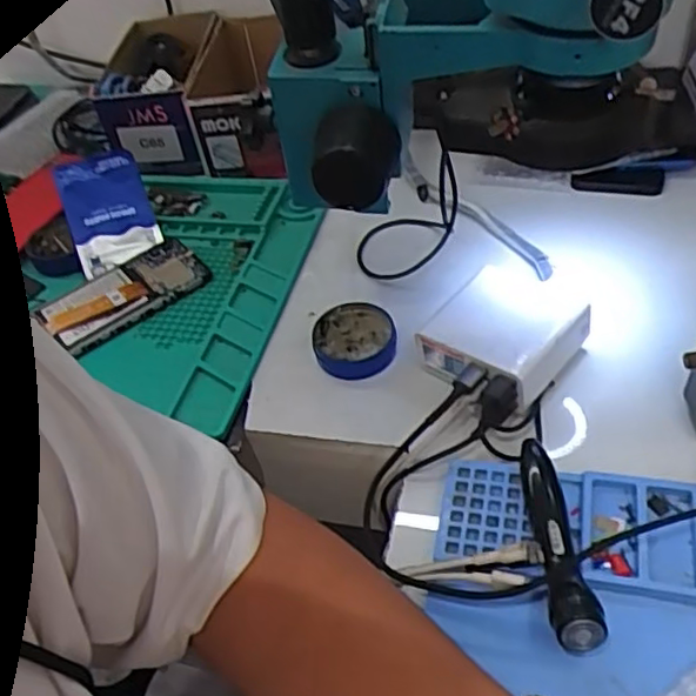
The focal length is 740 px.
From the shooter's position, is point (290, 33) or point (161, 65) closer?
point (290, 33)

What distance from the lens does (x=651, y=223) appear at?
0.645 meters

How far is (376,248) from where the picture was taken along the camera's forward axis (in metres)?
0.631

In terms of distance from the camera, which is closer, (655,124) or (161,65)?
(655,124)

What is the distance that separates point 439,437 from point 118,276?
1.069 feet

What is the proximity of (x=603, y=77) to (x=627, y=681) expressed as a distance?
1.029 ft

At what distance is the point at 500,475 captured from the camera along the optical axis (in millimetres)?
450

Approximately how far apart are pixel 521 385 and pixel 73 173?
19.04 inches

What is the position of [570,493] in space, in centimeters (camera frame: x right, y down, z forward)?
(13.3, 8.7, 44.0)

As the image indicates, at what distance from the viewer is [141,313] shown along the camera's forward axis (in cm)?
62.2

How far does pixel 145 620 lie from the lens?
0.360 metres

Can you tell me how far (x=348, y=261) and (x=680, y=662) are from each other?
390 mm

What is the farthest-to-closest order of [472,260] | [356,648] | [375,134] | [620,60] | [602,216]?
[602,216]
[472,260]
[375,134]
[620,60]
[356,648]

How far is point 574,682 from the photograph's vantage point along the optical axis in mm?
371

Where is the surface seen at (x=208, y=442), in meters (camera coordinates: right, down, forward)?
(-0.080, 0.054, 0.423)

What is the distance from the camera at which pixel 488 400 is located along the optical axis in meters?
0.463

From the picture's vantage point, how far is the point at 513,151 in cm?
44.5

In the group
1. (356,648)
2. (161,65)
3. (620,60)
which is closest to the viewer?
(356,648)

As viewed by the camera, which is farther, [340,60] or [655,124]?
[655,124]

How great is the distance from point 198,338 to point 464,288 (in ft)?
0.709

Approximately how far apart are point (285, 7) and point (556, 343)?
0.880ft

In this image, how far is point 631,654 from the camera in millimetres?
374

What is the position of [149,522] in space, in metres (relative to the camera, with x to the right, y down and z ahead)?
(-0.091, 0.080, 0.339)
